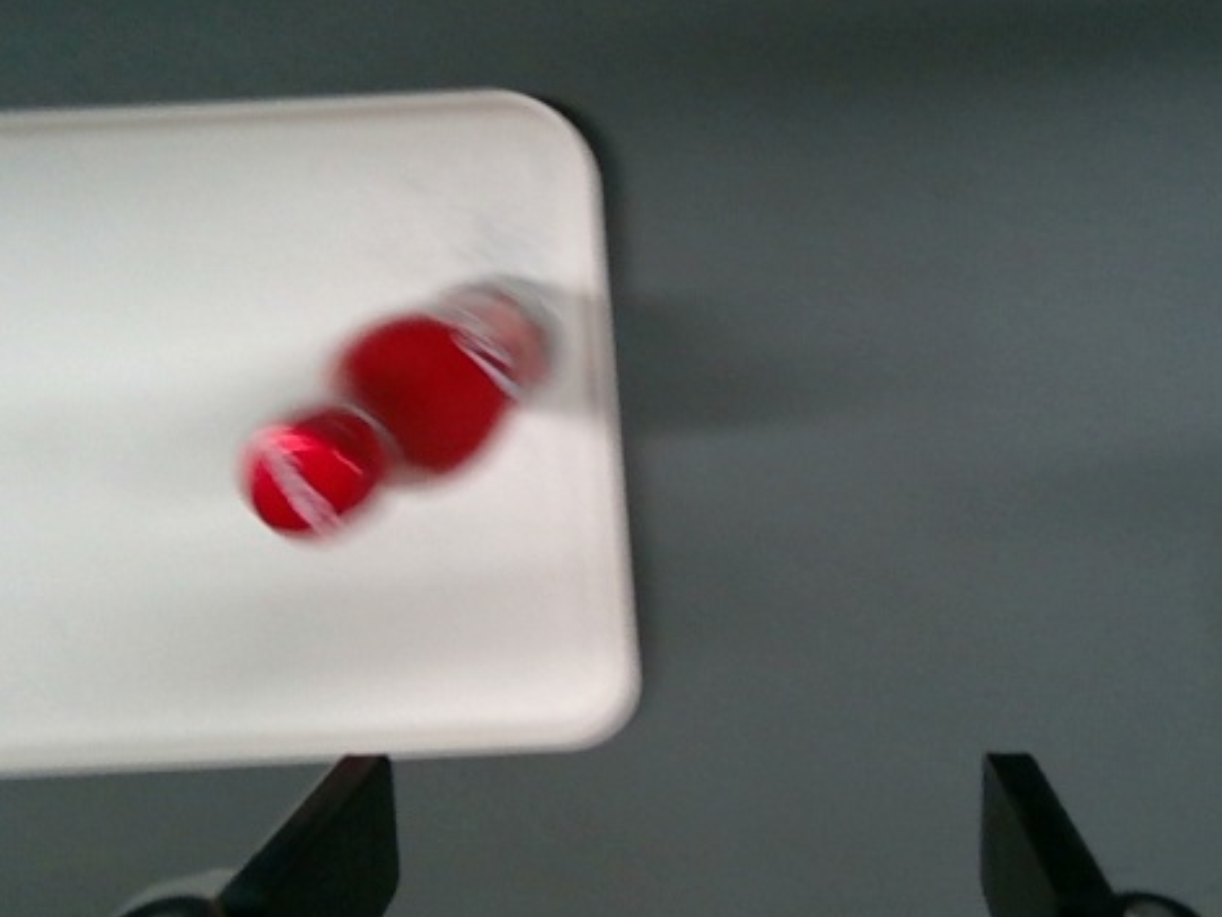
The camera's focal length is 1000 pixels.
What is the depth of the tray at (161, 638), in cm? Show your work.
True size ≈ 27.0 cm
Edges: (241, 104), (271, 762)
Size in pixels = √((271 − 241)² + (762 − 104)²) = 659 px
Distance = focal length × true size / size in pixels = 1000 × 27.0 / 659 = 41.0 cm
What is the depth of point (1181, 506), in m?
0.415
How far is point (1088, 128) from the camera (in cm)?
37.6
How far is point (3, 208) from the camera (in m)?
0.368
